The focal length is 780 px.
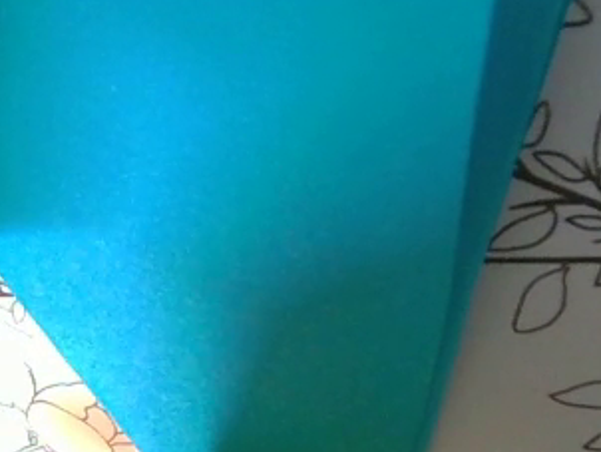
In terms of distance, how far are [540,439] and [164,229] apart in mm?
39

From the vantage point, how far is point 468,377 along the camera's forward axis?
0.071 metres

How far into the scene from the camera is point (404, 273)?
66mm

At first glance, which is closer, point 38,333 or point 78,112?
point 78,112

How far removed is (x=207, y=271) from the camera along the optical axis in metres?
0.073

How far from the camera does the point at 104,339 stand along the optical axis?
0.084m

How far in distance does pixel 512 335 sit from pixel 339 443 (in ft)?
0.071

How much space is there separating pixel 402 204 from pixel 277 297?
1.6 centimetres

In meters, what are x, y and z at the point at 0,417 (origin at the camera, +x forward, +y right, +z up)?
(0.104, -0.041, -0.027)

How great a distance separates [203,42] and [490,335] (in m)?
0.034

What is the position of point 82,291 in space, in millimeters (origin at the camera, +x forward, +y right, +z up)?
(82, -23, -7)

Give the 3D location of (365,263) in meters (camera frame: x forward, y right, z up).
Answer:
(0.067, 0.005, -0.003)

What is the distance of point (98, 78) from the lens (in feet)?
0.219

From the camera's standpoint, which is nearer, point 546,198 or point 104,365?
point 546,198

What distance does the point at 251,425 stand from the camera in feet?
0.267

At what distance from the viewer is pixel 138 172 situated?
70mm

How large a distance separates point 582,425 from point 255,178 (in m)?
0.035

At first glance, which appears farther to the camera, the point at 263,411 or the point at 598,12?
the point at 263,411

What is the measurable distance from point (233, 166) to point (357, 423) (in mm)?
28

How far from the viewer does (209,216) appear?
0.070 meters

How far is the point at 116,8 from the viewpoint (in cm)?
6.3
